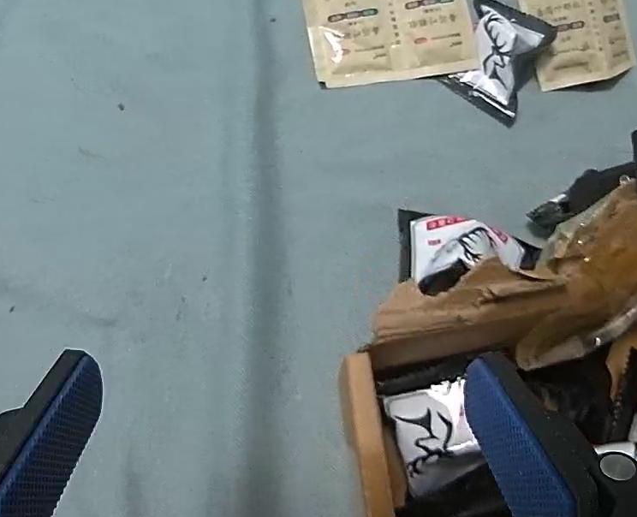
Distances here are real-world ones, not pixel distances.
> What's the as-the-crow-flies distance from pixel (287, 38) to pixel (277, 130)? No need to be exact.
The distance from pixel (287, 38) to pixel (277, 130) is 69 millimetres.
> What distance is pixel (467, 505) from the camera at? No need to be exact.
Pixel (467, 505) sits 169 millimetres from the camera.
> Please tell me the depth of pixel (277, 130) as seen from the camera. No need to be exact.
The distance from the camera to pixel (277, 130) comes out to 271 millimetres.
> Could you estimate how far pixel (287, 38) is from the camera? No need to be exact.
From the viewpoint of this photo, pixel (287, 38) is 297 millimetres away.
> Which is farther from the spot the photo was taken from, pixel (16, 8) or pixel (26, 309)?
Of the pair pixel (16, 8) and pixel (26, 309), the one farther out is pixel (16, 8).
> What's the spatial distance between pixel (121, 174) and pixel (16, 8)? No need to be exact.
Taking depth into account, pixel (121, 174) and pixel (16, 8) are 205 millimetres apart.
> Is pixel (121, 174) in excess of 600 millimetres from the lens?
Nope
